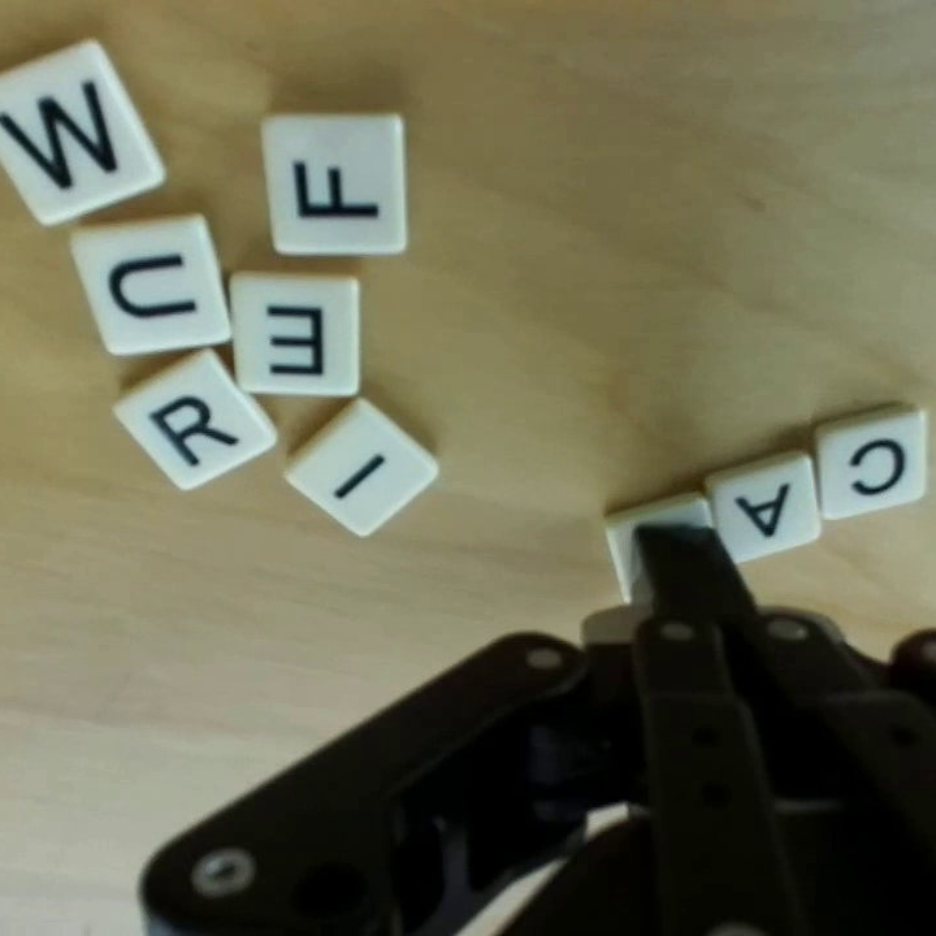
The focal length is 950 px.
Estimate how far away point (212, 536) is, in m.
0.17
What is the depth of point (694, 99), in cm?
13.4
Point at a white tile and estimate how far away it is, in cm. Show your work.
Position in the image: (56, 115)
Edges: (3, 167), (132, 102)
Apparent size = sqrt((132 - 3)^2 + (167 - 102)^2) = 144 px
True size: about 1.9 cm
Distance from the camera = focal length * true size / apparent size = 950 * 1.9 / 144 = 12.5 cm
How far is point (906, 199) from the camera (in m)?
0.14
